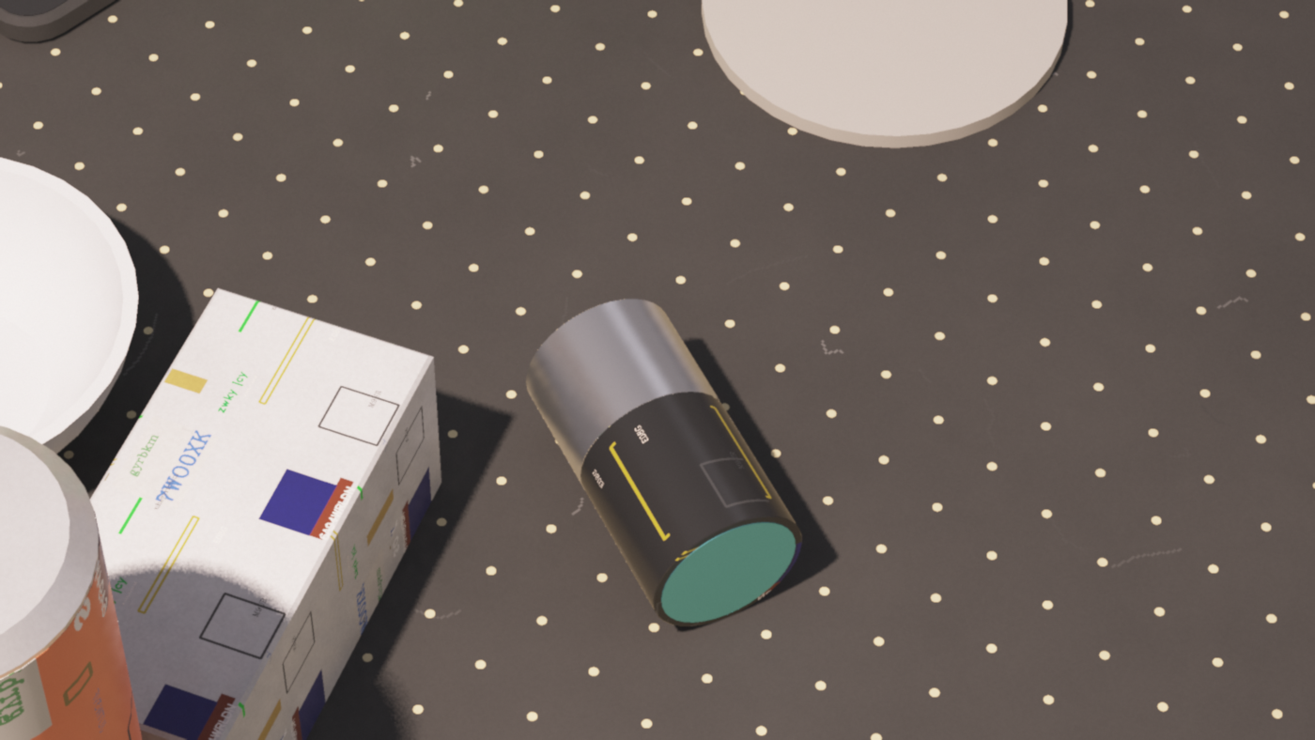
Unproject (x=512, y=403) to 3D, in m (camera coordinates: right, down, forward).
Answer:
(-0.031, 0.007, 0.703)

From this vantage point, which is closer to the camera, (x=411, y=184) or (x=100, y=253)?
(x=100, y=253)

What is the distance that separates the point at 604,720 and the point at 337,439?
0.253 feet

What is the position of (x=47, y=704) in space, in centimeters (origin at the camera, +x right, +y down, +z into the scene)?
(-9.6, 5.3, 52.1)

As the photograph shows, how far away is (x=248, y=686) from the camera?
0.607 metres

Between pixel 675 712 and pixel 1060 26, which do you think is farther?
pixel 1060 26

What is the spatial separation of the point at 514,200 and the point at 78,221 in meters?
0.099

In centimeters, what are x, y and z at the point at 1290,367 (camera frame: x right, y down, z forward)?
(13.6, -0.1, 71.2)

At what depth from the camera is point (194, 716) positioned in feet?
1.979

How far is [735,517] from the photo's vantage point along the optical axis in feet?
2.118

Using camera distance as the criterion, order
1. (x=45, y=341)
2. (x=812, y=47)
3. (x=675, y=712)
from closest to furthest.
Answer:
(x=675, y=712), (x=45, y=341), (x=812, y=47)

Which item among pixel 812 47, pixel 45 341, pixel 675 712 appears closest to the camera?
pixel 675 712

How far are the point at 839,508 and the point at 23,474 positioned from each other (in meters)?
0.214

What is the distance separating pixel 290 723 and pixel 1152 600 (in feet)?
0.579

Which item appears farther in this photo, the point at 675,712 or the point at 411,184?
the point at 411,184

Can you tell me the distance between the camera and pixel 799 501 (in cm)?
68.9

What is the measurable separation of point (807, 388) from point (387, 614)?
4.11 inches

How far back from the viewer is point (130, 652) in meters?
0.611

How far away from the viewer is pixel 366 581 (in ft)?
2.159

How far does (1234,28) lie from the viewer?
77.3cm

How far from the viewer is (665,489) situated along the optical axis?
65.1 centimetres

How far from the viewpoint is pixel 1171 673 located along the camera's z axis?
664 millimetres
